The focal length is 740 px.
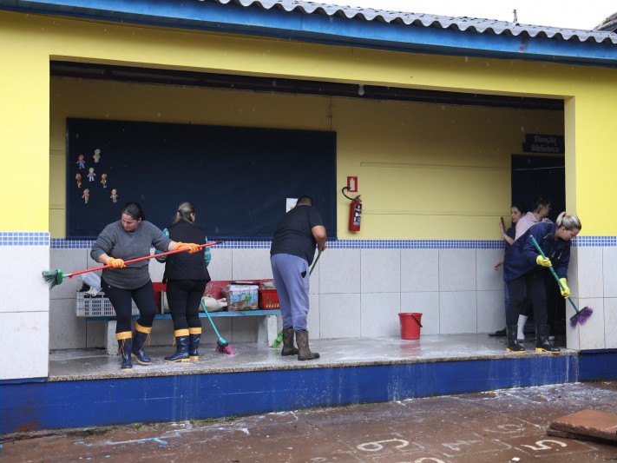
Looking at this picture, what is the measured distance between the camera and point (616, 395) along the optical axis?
7.56 m

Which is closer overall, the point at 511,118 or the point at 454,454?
the point at 454,454

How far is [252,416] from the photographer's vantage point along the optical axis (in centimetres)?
683

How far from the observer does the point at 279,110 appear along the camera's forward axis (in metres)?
9.19

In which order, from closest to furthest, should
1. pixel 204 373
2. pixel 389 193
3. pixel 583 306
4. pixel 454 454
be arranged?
pixel 454 454 < pixel 204 373 < pixel 583 306 < pixel 389 193

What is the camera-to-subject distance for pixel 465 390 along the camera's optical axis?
770cm

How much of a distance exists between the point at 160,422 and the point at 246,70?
333cm

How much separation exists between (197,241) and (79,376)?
1776mm

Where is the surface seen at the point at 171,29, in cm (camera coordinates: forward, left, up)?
(668, 124, 183)

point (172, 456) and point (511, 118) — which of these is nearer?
point (172, 456)

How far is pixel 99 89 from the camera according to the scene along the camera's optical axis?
844cm

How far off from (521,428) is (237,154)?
458 centimetres

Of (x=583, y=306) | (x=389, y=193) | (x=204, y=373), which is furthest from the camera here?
(x=389, y=193)

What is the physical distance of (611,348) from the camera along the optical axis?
27.0ft

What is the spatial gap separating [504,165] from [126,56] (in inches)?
225

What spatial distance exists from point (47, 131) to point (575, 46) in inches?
212

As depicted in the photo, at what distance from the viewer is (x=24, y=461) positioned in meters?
5.47

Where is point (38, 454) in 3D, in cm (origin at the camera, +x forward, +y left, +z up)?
(564, 207, -171)

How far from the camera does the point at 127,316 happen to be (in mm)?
6925

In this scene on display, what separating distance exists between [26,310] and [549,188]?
728 centimetres

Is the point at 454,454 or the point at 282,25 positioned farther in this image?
the point at 282,25

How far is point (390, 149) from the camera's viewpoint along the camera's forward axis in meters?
9.65

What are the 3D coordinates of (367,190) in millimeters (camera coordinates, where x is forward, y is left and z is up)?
(9520, -762, 527)
